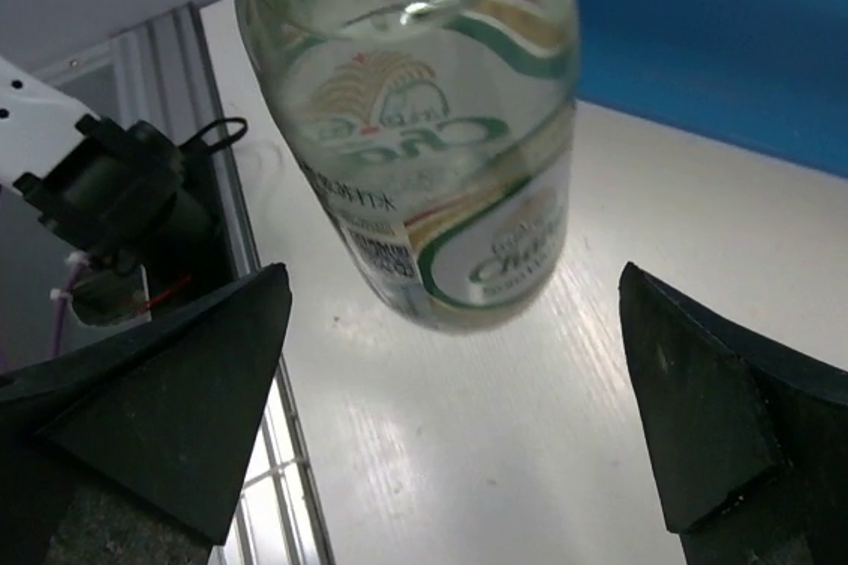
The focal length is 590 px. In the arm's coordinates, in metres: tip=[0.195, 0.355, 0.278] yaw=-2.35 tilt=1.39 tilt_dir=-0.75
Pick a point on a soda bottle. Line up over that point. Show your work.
Soda bottle: at (424, 200)
Going straight down, the gripper lands at: (450, 281)
Error right in the picture: about 0.003 m
Error up in the picture: about 0.001 m
Picture right, in the arm's axes = (cos(yaw), sin(yaw)) = (cos(-2.35), sin(-2.35)) = (-0.703, -0.711)
Picture up, in the arm's axes = (-sin(yaw), cos(yaw)) = (0.711, -0.703)
Move = error right * picture right + error up * picture up = 0.003 * (-0.703, -0.711) + 0.001 * (0.711, -0.703) = (-0.001, -0.003) m
New position = tip + move = (0.195, 0.355) + (-0.001, -0.003) = (0.194, 0.352) m
Distance to move = sqrt((-0.001)^2 + (-0.003)^2) = 0.003 m
Already lined up (within 0.02 m)? 0.003 < 0.02, so yes
